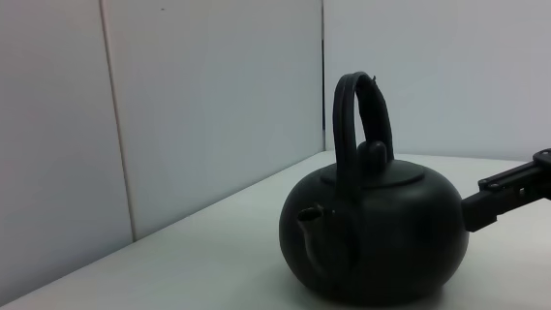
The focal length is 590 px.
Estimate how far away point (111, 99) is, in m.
0.529
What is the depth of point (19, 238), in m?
0.476
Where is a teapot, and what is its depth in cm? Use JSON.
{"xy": [378, 232], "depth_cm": 36.9}
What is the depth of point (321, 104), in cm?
84.8
